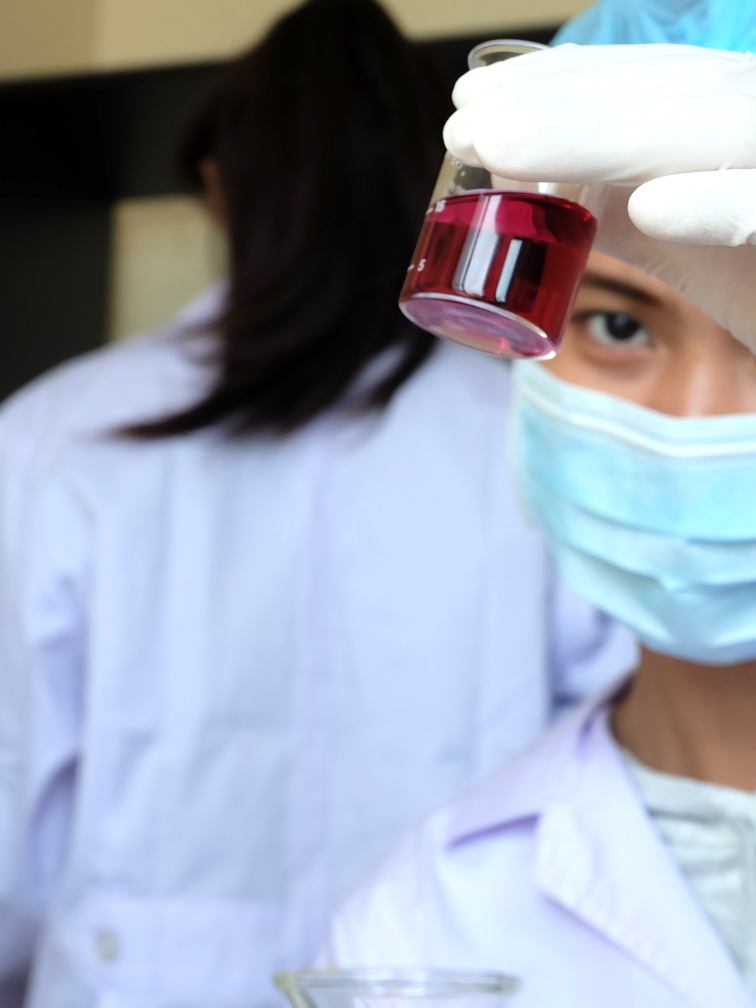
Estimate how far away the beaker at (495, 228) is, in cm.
47.6
